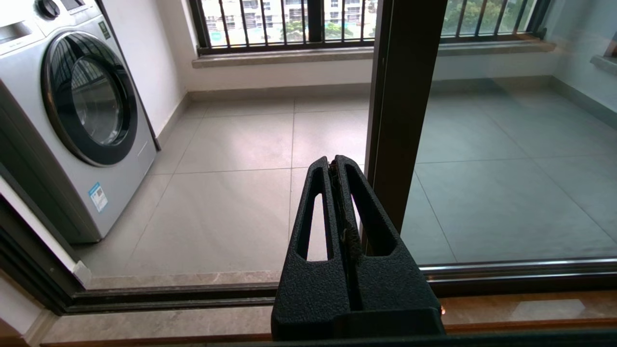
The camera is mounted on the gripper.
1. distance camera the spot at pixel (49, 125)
approx. 95.1 cm
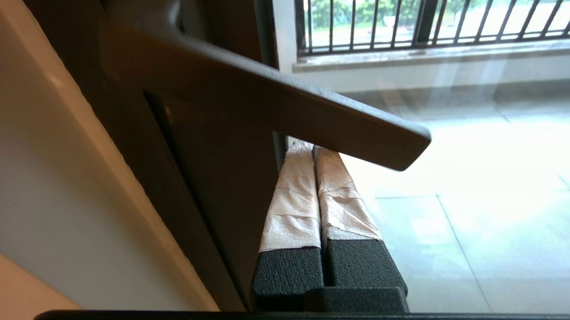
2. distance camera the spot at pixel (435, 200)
approx. 130.8 cm
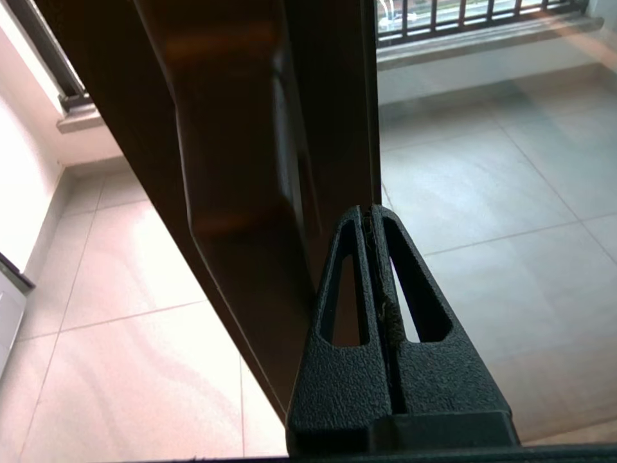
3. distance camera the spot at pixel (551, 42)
approx. 169.3 cm
